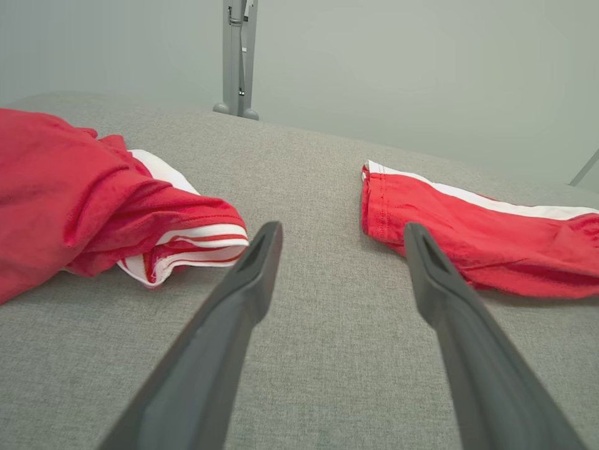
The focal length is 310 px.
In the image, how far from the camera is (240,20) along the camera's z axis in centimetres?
60.1

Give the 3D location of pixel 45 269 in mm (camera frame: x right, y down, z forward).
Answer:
(-140, 24, 178)

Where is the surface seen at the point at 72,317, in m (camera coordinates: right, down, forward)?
(-0.143, 0.058, 0.204)

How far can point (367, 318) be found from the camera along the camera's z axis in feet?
0.736

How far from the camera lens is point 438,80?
639 millimetres

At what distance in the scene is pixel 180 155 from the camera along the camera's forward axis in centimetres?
33.5

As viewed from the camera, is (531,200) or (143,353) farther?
(531,200)

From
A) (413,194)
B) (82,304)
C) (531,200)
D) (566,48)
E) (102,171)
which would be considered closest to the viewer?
(102,171)

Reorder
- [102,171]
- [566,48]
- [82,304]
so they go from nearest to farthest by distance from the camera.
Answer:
[102,171]
[82,304]
[566,48]

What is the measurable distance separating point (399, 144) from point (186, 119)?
0.533 m

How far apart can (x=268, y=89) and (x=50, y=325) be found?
628mm

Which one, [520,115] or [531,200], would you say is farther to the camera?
[520,115]

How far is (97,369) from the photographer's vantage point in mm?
187

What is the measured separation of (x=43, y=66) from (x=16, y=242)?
745 millimetres

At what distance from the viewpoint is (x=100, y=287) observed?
218mm

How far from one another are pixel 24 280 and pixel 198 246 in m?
0.099

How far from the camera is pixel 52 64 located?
68.1cm

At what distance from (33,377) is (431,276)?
225 millimetres

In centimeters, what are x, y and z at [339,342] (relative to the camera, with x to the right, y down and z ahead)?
(2.8, 8.1, 21.1)

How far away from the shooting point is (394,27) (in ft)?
1.911

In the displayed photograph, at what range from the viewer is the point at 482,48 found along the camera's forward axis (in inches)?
22.95

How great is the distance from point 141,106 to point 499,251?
1.506ft

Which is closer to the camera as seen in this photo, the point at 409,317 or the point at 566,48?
the point at 409,317
